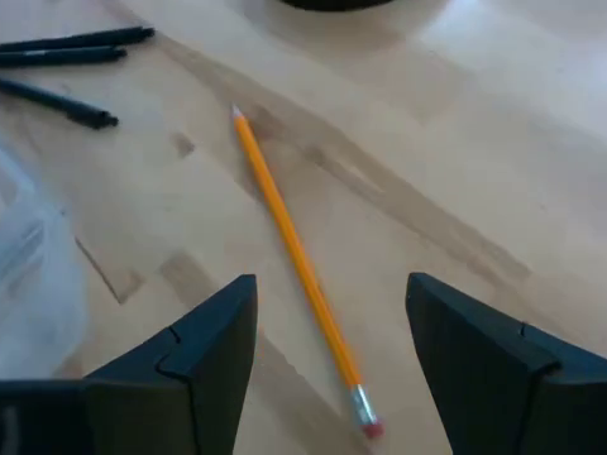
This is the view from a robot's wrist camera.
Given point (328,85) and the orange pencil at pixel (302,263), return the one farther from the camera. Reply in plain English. Comparing how far point (328,85) and the orange pencil at pixel (302,263) are from the camera, the farther is point (328,85).
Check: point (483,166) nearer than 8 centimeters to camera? Nope.
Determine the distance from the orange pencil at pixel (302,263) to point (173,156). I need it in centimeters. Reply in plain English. The estimated distance from point (173,156) to the orange pencil at pixel (302,263) is 10.8 centimeters.
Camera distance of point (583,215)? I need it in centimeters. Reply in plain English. The depth of point (583,215) is 17.9 centimeters.
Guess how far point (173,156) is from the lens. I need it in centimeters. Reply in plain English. Point (173,156) lies at roughly 24.3 centimeters from the camera.
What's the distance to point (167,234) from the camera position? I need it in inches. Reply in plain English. Along the camera's viewing axis, point (167,234) is 8.7 inches out.
